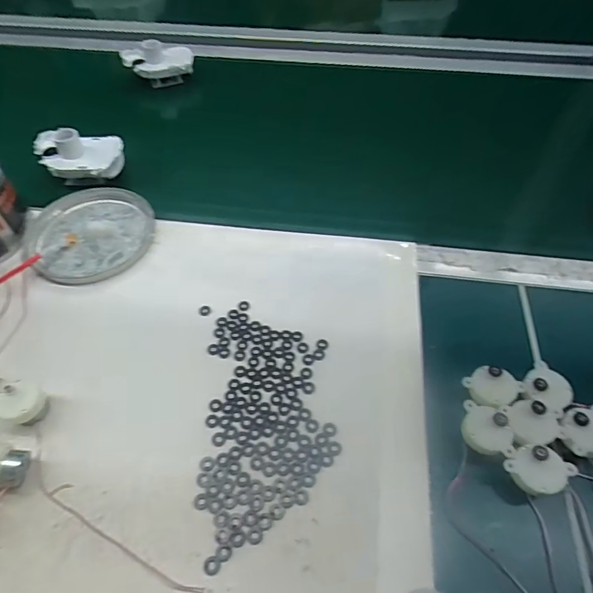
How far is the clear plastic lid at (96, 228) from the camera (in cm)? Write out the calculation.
Edges: (25, 234), (155, 234)
Actual size: about 13.9 cm
Apparent size = 155 - 25 = 130 px
Focal length: about 420 px
Distance = focal length * actual size / apparent size = 420 * 13.9 / 130 = 44.9 cm
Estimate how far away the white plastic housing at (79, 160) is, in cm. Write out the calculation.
Edges: (33, 149), (124, 165)
Actual size: about 11.1 cm
Apparent size = sqrt((124 - 33)^2 + (165 - 149)^2) = 92 px
Distance = focal length * actual size / apparent size = 420 * 11.1 / 92 = 50.7 cm
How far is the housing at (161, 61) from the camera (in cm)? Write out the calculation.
Edges: (118, 54), (193, 70)
Actual size: about 11.7 cm
Apparent size = sqrt((193 - 118)^2 + (70 - 54)^2) = 77 px
Distance = focal length * actual size / apparent size = 420 * 11.7 / 77 = 63.8 cm
